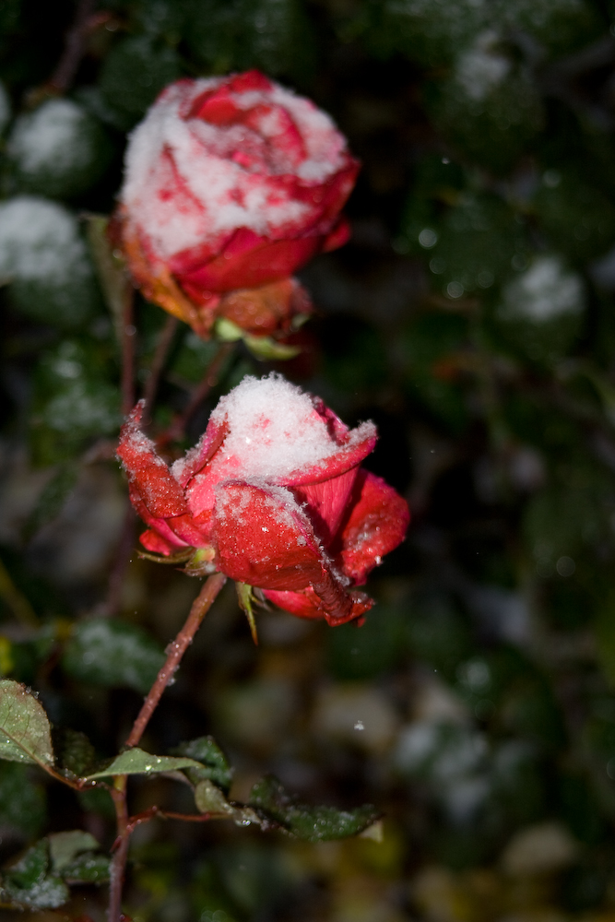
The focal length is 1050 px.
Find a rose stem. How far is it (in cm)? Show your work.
Location: (128, 350)
Edge pixels: (126, 415), (128, 284)
Span in the image = √((128 − 126)² + (415 − 284)²) = 131 px
True span ≈ 4.1 cm
Depth = focal length × true span / span in the image = 1050 × 4.1 / 131 = 32.9 cm
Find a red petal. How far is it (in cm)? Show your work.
Location: (251, 263)
Edge pixels: (179, 279), (321, 242)
Span in the image = √((321 − 179)² + (279 − 242)²) = 147 px
True span ≈ 3.9 cm
Depth = focal length × true span / span in the image = 1050 × 3.9 / 147 = 27.9 cm
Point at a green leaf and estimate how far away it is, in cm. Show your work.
Location: (309, 815)
Edge pixels: (250, 797), (366, 828)
Span in the image = √((366 − 250)² + (828 − 797)²) = 120 px
True span ≈ 2.9 cm
Depth = focal length × true span / span in the image = 1050 × 2.9 / 120 = 25.4 cm
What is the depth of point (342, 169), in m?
0.277
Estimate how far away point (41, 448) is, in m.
0.384
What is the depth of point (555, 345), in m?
0.411
